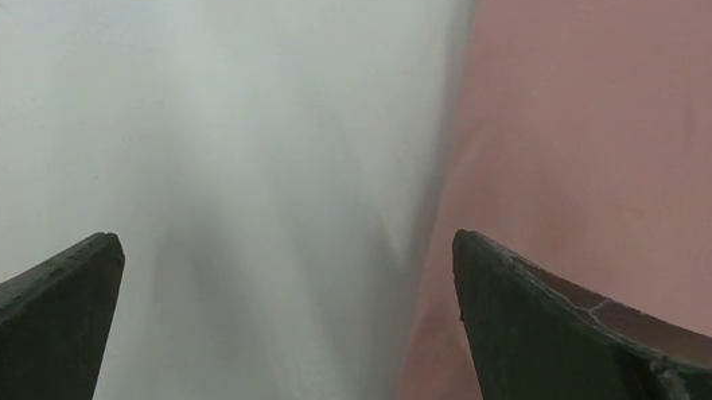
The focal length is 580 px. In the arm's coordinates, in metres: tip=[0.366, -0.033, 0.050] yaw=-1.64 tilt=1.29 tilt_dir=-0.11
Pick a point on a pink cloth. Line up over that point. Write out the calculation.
Pink cloth: pixel (658, 154)
Going straight down, the gripper lands at: (266, 276)
Gap right in the picture ≈ 0.107 m
Gap up in the picture ≈ 0.027 m
Picture right, in the arm's axes = (cos(yaw), sin(yaw)) = (cos(-1.64), sin(-1.64)) = (-0.069, -0.998)
Picture up, in the arm's axes = (-sin(yaw), cos(yaw)) = (0.998, -0.069)
Move = gap right × picture right + gap up × picture up = 0.107 × (-0.069, -0.998) + 0.027 × (0.998, -0.069) = (0.020, -0.109) m
Goal = tip + move = (0.366, -0.033) + (0.020, -0.109) = (0.386, -0.142) m
Distance to move = √(0.020² + (-0.109)²) = 0.111 m
Already lined up (within 0.02 m)? 0.111 ≥ 0.02, so no
